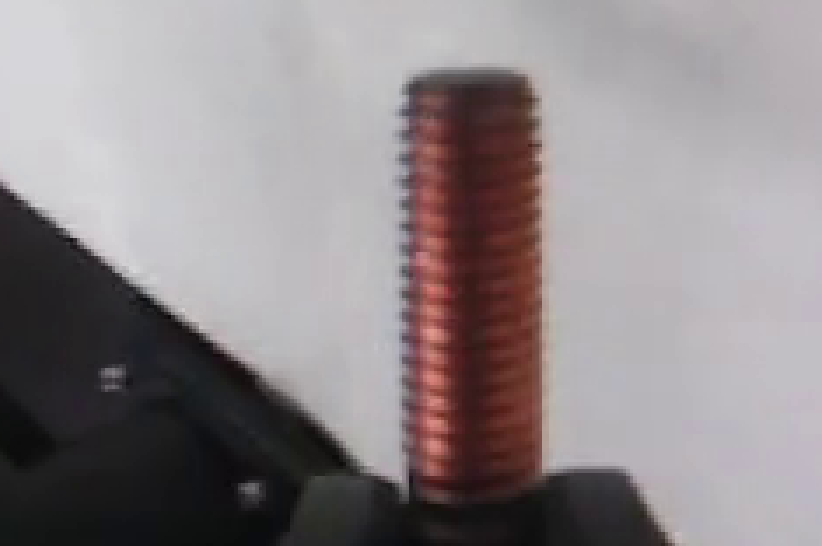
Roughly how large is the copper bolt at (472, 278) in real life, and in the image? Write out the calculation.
Physical size ≈ 2.7 cm
Edge pixels: (469, 71), (476, 501)
Size in pixels = √((476 - 469)² + (501 - 71)²) = 430 px
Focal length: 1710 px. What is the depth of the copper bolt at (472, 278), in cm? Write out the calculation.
Depth = focal length × physical size / size in pixels = 1710 × 2.7 / 430 = 10.7 cm
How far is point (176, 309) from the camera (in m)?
0.480
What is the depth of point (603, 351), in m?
0.319
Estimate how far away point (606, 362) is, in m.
0.319
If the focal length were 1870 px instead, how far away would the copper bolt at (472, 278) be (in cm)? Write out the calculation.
Depth = focal length × physical size / size in pixels = 1870 × 2.7 / 430 = 11.7 cm
